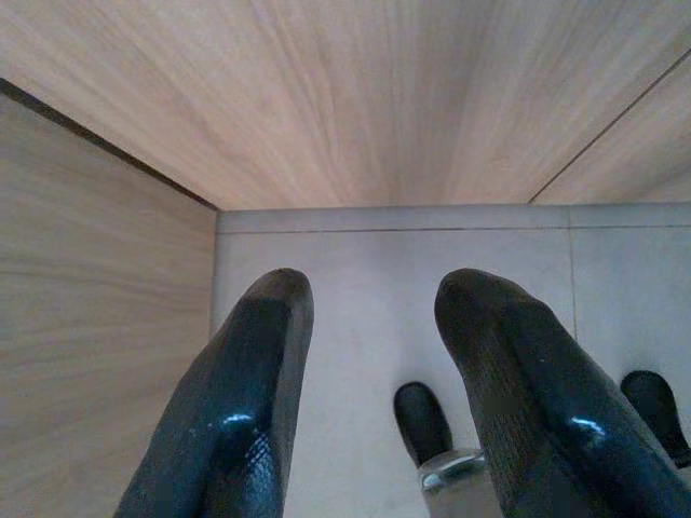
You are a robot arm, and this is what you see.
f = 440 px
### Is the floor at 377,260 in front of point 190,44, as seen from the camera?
No

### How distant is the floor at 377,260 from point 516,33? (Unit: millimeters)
Close to 460 mm.

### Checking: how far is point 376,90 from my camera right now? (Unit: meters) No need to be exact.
Estimated at 0.33 m.

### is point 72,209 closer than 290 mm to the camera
No

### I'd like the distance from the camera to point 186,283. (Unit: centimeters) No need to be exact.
Close to 61 cm.

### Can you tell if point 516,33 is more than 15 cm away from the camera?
Yes

